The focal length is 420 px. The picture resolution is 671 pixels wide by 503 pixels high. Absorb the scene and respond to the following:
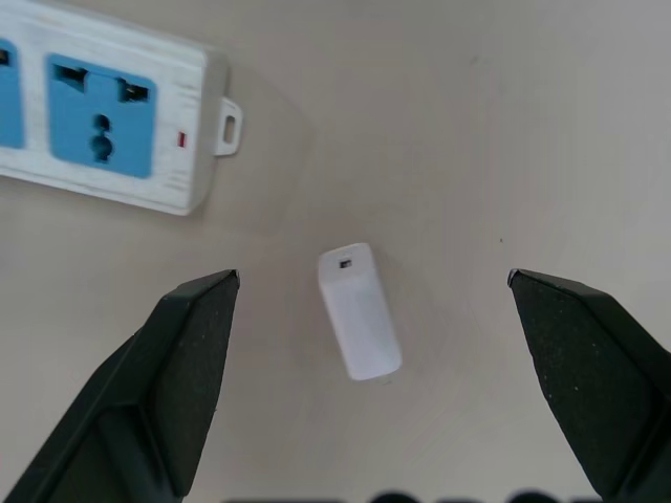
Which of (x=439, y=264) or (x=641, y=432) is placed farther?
(x=439, y=264)

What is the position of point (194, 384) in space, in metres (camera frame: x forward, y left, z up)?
(0.074, 0.025, -0.024)

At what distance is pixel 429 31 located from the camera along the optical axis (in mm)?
144

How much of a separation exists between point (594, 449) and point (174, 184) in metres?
0.137

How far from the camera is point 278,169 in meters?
0.159

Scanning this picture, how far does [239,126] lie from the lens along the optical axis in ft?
0.500

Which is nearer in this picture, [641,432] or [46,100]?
[641,432]

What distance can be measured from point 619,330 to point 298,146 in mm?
120

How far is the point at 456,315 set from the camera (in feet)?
0.597

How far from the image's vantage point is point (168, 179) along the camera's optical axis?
142mm

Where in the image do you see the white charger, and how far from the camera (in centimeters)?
[359,326], 16.9 centimeters

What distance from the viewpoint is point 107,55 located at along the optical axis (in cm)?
12.3

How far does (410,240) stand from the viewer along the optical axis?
0.171 metres

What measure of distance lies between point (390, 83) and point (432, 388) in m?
0.134

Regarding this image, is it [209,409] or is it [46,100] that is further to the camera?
[46,100]

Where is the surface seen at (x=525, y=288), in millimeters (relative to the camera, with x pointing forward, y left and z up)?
(98, -45, -8)

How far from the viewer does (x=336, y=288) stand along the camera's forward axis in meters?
0.163

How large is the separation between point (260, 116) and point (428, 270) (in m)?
0.092
